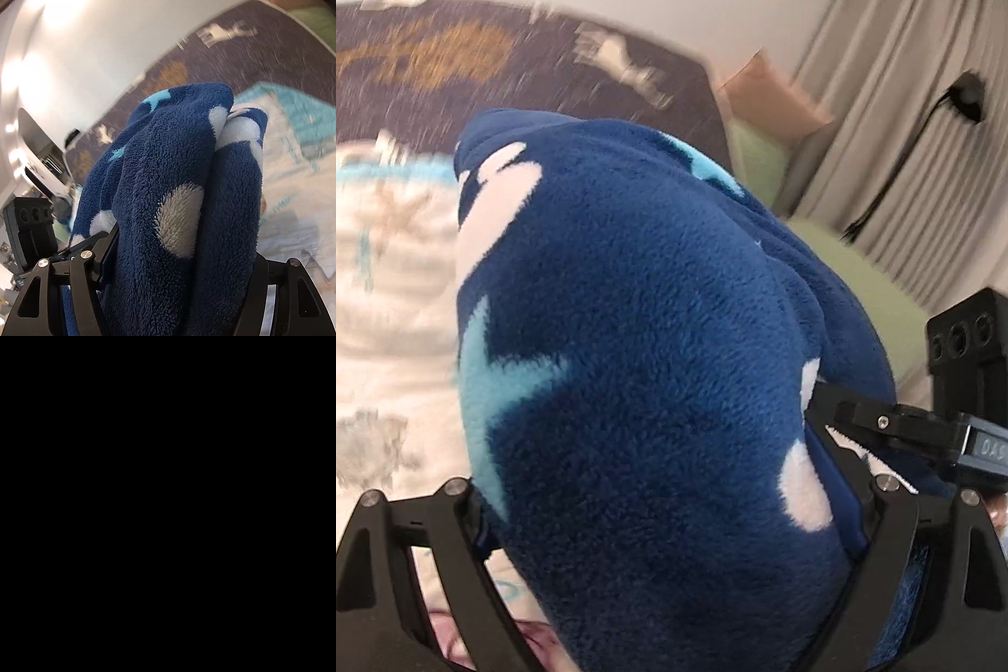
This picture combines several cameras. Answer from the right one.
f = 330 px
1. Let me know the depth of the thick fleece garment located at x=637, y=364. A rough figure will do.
69 mm
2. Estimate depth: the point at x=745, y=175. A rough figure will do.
860 mm
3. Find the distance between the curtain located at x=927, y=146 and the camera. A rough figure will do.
682 mm
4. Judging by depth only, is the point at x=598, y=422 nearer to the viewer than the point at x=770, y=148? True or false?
true
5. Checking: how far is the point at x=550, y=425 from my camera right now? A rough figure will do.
66 mm
